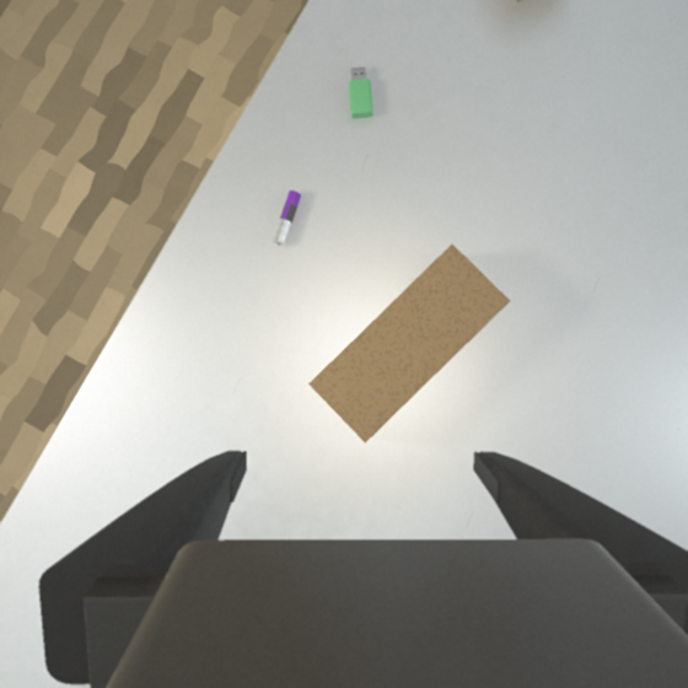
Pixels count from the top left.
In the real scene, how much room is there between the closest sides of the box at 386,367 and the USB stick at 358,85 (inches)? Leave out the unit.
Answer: 5.2
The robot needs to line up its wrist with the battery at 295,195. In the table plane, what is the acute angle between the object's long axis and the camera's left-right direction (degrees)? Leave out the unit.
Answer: 72
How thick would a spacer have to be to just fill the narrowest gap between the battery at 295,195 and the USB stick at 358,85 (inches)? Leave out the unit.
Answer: 3.1
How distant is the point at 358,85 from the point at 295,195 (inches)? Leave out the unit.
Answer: 4.1
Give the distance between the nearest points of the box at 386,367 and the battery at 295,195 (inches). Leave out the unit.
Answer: 3.8
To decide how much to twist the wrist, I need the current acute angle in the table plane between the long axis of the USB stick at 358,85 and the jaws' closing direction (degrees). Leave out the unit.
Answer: 85
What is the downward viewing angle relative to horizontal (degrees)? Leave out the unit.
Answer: 86
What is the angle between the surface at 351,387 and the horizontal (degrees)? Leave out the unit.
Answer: 0
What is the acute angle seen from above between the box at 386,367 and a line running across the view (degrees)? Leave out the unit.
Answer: 44
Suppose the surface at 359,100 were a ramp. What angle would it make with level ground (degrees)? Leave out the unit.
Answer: 0
